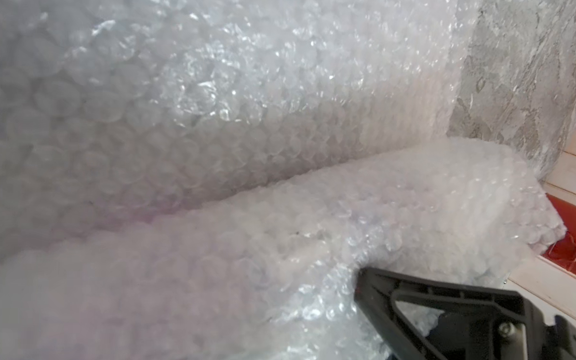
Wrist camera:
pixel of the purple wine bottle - not in the image
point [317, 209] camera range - 130 mm
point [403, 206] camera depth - 146 mm
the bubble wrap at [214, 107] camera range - 125 mm
